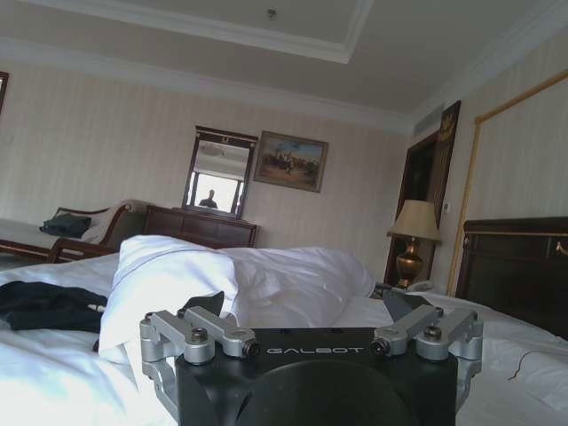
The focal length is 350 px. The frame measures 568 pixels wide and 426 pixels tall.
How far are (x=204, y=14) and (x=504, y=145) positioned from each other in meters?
2.63

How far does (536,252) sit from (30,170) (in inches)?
194.20

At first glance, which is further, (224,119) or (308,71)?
(224,119)

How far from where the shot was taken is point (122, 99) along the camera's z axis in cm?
414.4

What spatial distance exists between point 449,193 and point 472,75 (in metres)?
0.98

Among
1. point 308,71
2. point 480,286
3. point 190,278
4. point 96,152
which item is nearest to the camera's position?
point 190,278

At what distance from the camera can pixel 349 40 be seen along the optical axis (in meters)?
2.98

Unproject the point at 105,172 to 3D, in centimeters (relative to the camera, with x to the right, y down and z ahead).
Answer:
(-213.1, -53.3, 412.0)

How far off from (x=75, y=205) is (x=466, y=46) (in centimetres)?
427.6

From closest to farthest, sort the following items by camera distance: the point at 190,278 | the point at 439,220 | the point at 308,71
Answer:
the point at 190,278, the point at 439,220, the point at 308,71

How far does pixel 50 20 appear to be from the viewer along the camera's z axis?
345.9 centimetres

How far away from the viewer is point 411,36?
263.3 centimetres

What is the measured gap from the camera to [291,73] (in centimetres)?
362.9

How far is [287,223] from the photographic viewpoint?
413.2 centimetres

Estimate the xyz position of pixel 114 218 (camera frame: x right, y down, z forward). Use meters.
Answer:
(-1.654, 0.011, 3.366)

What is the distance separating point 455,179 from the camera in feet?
9.21

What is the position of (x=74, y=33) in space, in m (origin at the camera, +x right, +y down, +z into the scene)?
(-2.199, -1.929, 3.629)

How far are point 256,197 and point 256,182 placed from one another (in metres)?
0.18

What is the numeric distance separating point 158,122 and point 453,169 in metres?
3.25

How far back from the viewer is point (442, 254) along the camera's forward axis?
9.123 feet

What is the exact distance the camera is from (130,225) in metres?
3.61

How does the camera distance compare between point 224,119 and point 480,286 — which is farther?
point 224,119

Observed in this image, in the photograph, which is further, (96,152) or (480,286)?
(96,152)
